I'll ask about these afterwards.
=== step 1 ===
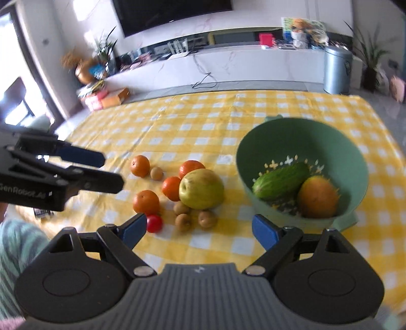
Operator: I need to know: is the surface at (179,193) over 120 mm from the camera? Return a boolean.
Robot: True
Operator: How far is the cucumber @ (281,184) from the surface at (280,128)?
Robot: Best guess: 138 mm.
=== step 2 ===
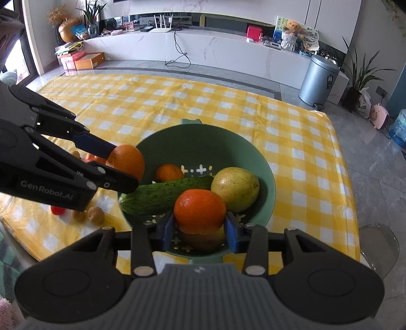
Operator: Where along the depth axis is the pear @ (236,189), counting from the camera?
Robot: Roughly 239 mm.
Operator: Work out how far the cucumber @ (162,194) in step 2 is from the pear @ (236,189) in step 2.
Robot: The distance is about 92 mm.
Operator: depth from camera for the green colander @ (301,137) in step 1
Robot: Estimated at 301 mm.
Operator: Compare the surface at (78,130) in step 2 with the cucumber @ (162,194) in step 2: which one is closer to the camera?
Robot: The surface at (78,130) in step 2 is nearer the lens.
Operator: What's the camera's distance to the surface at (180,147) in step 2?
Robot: Close to 303 mm.
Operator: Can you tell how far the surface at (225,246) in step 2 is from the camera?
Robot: 222 mm from the camera.
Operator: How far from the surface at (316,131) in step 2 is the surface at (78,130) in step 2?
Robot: Around 512 mm.
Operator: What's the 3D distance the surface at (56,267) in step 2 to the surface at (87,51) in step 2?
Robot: Approximately 2530 mm.
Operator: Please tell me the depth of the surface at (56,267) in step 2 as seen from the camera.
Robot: Depth: 46 mm.
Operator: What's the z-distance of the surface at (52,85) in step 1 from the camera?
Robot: Approximately 1910 mm.
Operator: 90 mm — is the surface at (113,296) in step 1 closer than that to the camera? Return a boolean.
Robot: True
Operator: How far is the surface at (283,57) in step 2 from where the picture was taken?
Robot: That's 1284 mm.
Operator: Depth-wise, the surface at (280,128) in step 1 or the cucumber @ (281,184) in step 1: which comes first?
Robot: The cucumber @ (281,184) in step 1 is nearer.
